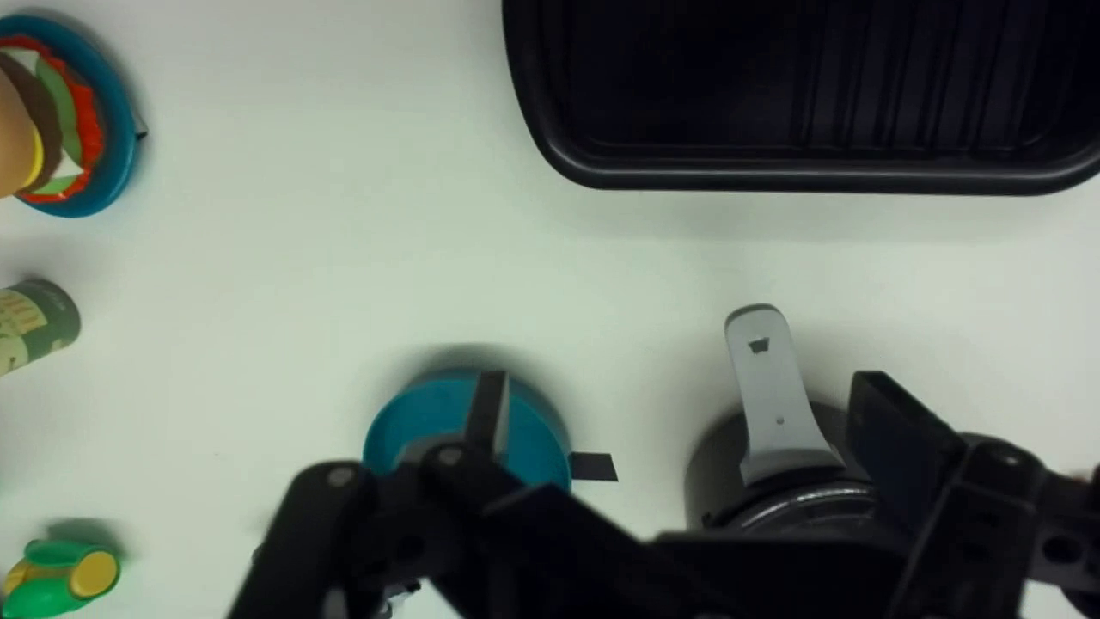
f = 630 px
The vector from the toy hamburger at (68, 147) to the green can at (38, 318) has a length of 10.3 cm.
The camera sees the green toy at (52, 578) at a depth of 39.0 cm.
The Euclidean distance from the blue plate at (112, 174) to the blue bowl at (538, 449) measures 26.0 cm.
